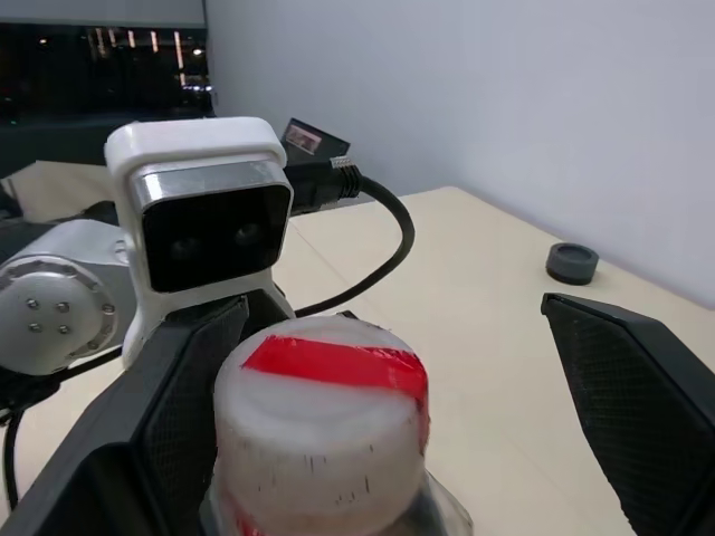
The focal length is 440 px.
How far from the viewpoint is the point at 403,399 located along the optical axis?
0.249 ft

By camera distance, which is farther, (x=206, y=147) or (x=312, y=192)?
(x=312, y=192)

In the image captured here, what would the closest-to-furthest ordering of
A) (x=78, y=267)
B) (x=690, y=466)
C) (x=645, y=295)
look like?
1. (x=690, y=466)
2. (x=78, y=267)
3. (x=645, y=295)

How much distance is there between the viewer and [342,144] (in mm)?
894

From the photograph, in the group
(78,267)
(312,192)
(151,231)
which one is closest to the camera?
(151,231)

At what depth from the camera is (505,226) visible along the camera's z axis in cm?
73.1

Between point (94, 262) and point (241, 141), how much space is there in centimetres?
11.2

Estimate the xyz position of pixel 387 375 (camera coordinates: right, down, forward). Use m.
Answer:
(0.006, 0.019, 0.077)

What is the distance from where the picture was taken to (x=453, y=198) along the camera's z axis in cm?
81.3

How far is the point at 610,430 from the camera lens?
0.254 feet

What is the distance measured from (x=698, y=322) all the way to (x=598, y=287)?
0.113 metres

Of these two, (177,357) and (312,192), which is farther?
(312,192)

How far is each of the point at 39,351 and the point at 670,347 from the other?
23.4 centimetres

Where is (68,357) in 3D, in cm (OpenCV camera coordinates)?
(-13.3, 4.3, 20.7)

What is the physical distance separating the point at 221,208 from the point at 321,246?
20.84 inches

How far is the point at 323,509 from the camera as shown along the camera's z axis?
7.6cm

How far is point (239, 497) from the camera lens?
7.9 cm

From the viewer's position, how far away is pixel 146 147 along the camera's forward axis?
0.361 feet

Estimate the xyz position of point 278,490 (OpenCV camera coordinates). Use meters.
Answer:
(-0.012, 0.038, 0.074)

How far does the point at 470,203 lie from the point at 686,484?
2.524 feet

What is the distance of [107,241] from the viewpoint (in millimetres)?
204

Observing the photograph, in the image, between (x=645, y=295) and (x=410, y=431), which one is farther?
(x=645, y=295)
